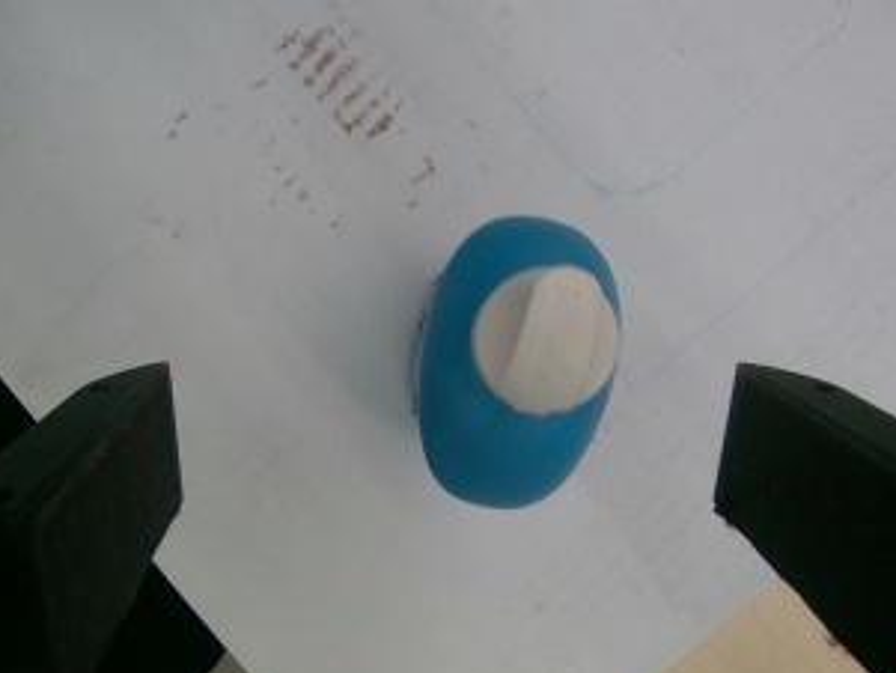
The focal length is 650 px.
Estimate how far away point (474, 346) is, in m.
0.150
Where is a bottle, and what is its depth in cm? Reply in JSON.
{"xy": [510, 403], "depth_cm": 15.1}
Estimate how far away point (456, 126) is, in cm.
33.6
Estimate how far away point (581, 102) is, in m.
0.335
